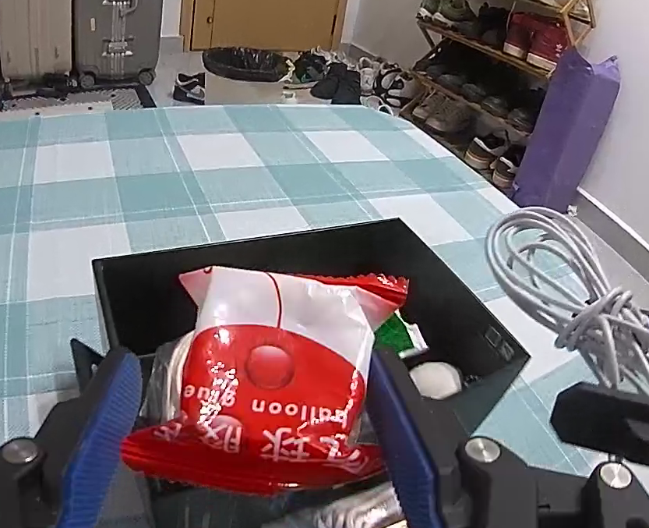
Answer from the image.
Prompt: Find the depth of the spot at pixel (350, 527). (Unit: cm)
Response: 18 centimetres

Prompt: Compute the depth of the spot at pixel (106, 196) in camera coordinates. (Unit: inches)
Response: 14 inches

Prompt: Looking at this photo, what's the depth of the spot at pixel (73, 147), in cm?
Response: 42 centimetres

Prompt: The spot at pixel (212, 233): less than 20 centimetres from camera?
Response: no

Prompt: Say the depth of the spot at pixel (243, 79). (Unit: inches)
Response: 46 inches

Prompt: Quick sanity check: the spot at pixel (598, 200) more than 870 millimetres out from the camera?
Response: yes

